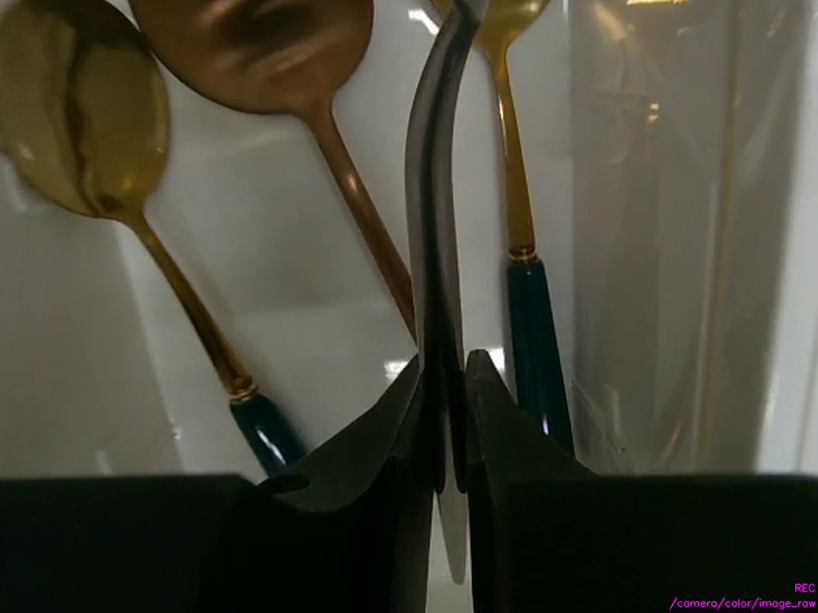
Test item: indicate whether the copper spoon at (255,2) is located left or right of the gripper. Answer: left
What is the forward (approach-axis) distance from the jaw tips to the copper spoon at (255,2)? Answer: approx. 4.4 cm
